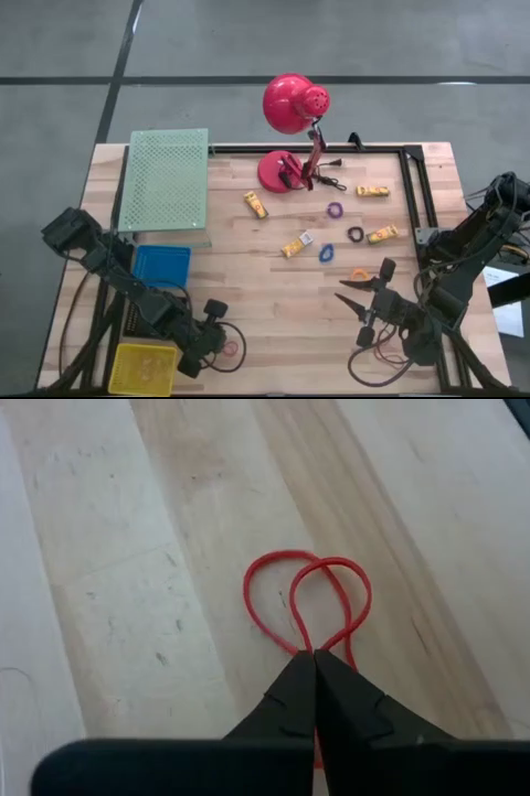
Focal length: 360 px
Ranking the spot at pixel <297, 538> and the spot at pixel <383, 706> by depth, the farther comes out as the spot at pixel <297, 538>.
The vector from the spot at pixel <463, 449> to the spot at pixel <441, 537> has a length of 3.8 cm.
Along the camera's viewing axis, the spot at pixel <441, 537> is 12.1 cm out.
The distance between the lens and the spot at pixel <154, 560> is 12.2 cm.
The distance from the camera to the spot at pixel <228, 472> is 12.9 cm.
In this image, the depth of the spot at pixel <463, 449> is roughly 13.0 cm.
In this image, the depth of the spot at pixel <104, 495> is roughly 13.0 cm.
